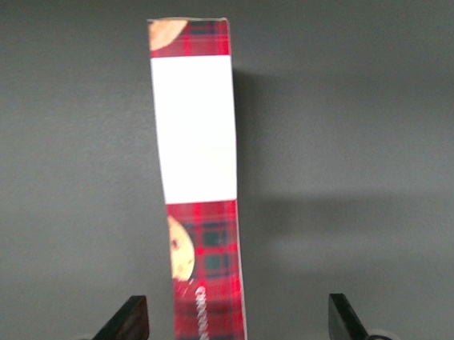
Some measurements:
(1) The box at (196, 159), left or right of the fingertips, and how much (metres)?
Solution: left by 0.019m
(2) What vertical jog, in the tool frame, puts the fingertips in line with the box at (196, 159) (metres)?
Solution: up by 0.071m
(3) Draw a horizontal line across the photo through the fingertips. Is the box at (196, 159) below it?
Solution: no
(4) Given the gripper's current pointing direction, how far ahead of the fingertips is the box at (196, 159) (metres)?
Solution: 0.007m
